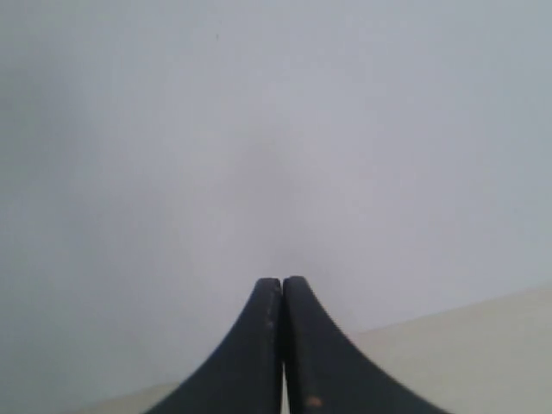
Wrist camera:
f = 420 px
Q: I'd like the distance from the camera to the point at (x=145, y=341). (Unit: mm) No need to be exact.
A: The point at (x=145, y=341) sits about 829 mm away.
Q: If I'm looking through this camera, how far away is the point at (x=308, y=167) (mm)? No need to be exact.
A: It's about 663 mm away.
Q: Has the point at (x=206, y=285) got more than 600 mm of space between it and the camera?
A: yes
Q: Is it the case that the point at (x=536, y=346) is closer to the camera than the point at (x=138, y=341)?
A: yes
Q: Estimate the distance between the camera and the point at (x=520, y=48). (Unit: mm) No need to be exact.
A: Estimated at 551 mm.
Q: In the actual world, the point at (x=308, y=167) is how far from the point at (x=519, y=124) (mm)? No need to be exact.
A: Just about 299 mm.
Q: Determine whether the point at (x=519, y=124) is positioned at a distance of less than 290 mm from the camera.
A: no
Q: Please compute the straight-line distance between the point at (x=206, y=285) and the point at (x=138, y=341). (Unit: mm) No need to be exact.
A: approx 196 mm
